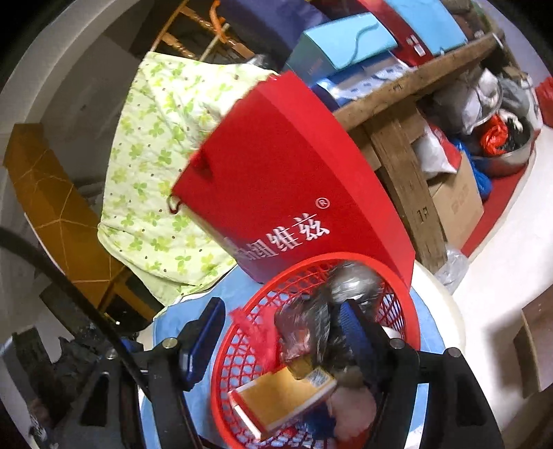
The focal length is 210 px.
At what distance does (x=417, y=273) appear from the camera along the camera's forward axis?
0.937 ft

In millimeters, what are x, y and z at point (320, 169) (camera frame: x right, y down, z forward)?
(41, -52, 193)

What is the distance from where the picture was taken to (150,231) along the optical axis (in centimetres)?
111.4

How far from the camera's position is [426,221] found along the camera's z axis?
1.493 ft

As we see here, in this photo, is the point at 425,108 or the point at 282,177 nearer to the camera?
the point at 282,177

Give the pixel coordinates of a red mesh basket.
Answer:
(242, 359)

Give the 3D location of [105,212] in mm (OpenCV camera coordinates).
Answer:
(-1163, -113, 1104)

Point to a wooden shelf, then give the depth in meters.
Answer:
(398, 93), 0.329 meters

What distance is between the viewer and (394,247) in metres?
0.240

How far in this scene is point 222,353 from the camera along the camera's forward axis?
0.230m

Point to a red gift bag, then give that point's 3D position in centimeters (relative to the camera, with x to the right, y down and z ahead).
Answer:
(287,179), at (1.1, -4.4, 20.9)

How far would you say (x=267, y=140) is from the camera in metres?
0.187

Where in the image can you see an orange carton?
(276, 397)

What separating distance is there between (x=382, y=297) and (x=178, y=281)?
113.6 centimetres

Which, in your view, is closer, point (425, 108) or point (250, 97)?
point (250, 97)

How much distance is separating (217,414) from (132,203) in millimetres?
1301

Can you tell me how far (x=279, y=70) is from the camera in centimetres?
49.6

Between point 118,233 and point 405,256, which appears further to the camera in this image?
point 118,233

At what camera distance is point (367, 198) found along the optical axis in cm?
21.7

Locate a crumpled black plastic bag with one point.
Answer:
(311, 328)

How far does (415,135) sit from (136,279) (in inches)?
64.09

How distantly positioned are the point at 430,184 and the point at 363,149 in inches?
12.13
